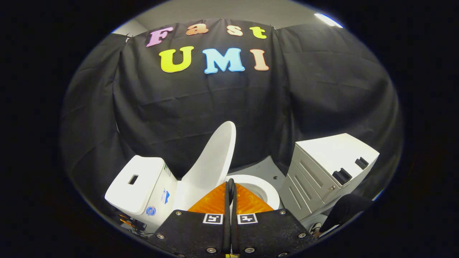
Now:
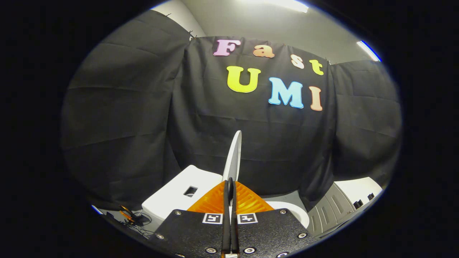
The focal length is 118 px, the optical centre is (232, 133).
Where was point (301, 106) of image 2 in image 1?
[242, 68]
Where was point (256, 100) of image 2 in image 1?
[193, 75]
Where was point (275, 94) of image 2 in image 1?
[211, 64]
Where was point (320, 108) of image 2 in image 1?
[265, 67]
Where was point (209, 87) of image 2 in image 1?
[144, 76]
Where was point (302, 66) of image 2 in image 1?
[240, 34]
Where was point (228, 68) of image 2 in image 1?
[161, 53]
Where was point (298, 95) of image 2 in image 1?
[237, 59]
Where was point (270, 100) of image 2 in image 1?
[206, 70]
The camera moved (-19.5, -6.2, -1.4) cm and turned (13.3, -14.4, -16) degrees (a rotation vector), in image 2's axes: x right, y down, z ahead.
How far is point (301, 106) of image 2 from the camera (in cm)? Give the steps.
Same point in image 1: (242, 68)
Lens distortion: too large to triangulate
Estimated depth ≈ 99.9 cm
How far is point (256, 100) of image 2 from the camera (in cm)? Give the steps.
Same point in image 1: (193, 75)
Lens distortion: too large to triangulate
Estimated depth ≈ 102.3 cm
